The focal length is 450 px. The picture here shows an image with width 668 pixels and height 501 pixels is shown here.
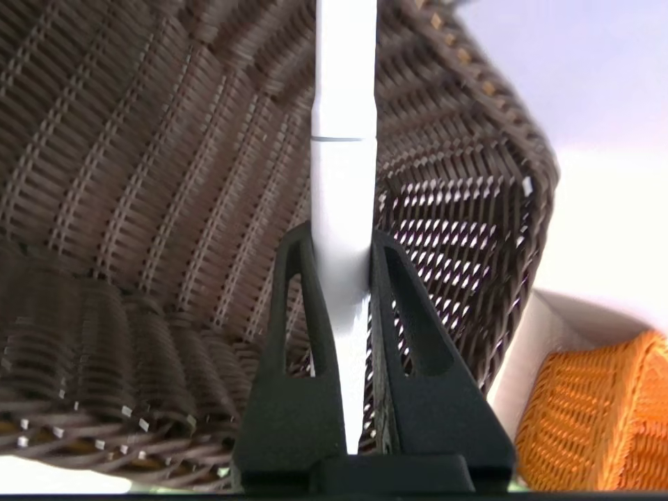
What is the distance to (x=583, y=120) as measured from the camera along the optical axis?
0.216m

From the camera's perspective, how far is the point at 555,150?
24.2 cm

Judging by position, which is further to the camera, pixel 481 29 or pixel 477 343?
pixel 477 343

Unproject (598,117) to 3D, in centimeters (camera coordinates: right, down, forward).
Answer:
(12.0, -6.1, 21.2)

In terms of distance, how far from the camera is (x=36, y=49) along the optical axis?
17.6cm

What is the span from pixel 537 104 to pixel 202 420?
7.90 inches

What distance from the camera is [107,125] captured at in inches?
7.65

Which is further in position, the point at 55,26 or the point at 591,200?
the point at 591,200

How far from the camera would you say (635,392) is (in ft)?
1.179

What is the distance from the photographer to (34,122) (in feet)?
0.579

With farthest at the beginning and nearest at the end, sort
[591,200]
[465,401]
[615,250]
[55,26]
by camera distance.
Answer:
[615,250], [591,200], [55,26], [465,401]

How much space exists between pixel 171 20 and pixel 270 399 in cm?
19.8

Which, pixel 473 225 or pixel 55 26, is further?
pixel 473 225

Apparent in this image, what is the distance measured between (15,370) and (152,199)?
10.9 cm

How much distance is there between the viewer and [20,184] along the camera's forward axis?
17.4 cm

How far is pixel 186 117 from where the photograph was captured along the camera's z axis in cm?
21.6

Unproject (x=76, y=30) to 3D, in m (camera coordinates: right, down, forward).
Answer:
(-0.111, -0.094, 0.185)

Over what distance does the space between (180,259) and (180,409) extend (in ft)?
0.293

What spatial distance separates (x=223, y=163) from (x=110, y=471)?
0.153 metres

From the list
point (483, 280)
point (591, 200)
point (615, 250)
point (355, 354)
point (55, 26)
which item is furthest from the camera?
point (615, 250)

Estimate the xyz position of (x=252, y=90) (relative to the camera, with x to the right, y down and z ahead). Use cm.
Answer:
(-4.4, -8.5, 23.8)

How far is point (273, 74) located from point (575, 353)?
371mm

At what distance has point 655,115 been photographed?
0.654ft
